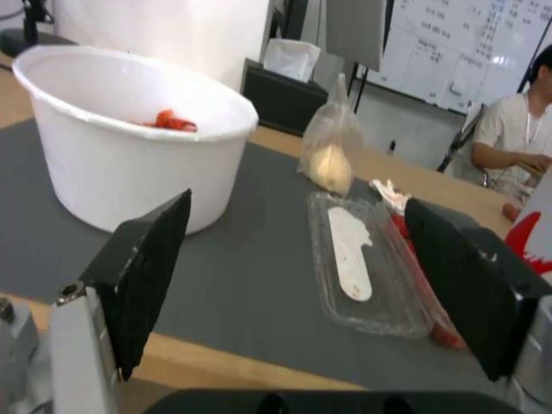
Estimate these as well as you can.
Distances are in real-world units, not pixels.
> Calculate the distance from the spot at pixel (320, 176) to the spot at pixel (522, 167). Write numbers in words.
one hundred seventy-one centimetres
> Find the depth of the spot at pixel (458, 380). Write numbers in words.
twenty-five centimetres
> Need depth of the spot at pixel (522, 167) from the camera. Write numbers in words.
one hundred fifty-five centimetres
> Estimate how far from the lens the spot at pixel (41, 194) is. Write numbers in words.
twenty-seven centimetres
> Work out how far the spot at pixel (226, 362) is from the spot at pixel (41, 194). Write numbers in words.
twenty-two centimetres
